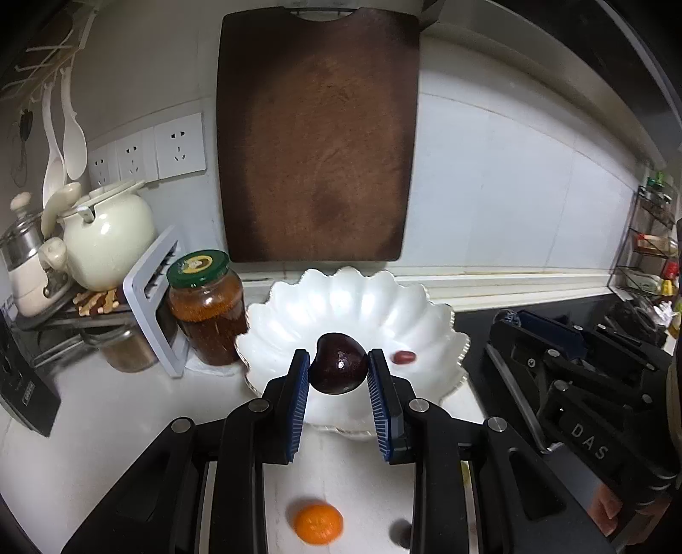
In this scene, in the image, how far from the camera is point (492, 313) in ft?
1.431

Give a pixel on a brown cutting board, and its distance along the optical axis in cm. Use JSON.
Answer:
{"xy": [317, 136], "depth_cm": 29.4}

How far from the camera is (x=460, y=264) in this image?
1.511 ft

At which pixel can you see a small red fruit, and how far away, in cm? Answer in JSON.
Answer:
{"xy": [403, 357], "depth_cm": 33.4}

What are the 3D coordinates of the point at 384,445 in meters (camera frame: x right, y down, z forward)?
(0.014, 0.047, 0.068)

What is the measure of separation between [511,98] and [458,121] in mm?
129

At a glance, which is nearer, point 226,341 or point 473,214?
point 226,341

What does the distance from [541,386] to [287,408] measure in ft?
0.355

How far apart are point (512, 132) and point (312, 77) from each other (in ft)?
1.113

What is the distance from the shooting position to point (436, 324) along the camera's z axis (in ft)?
1.161

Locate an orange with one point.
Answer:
(319,523)

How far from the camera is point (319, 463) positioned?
0.766 feet

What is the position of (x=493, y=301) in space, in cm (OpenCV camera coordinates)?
(31.9, 2.5, 47.2)

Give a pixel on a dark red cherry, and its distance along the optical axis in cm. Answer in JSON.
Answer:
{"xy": [338, 364], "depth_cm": 11.4}

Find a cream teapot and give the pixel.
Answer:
(106, 238)

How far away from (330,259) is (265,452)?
0.345m

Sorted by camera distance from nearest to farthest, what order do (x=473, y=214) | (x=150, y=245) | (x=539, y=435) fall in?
(x=539, y=435) → (x=150, y=245) → (x=473, y=214)

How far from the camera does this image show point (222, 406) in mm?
283

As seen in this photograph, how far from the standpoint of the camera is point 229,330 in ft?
1.007

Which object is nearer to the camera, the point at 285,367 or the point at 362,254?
the point at 285,367

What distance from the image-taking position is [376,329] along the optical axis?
39.9 cm

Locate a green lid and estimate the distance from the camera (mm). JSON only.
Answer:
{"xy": [199, 269], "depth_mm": 274}

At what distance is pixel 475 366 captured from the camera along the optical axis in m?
0.336
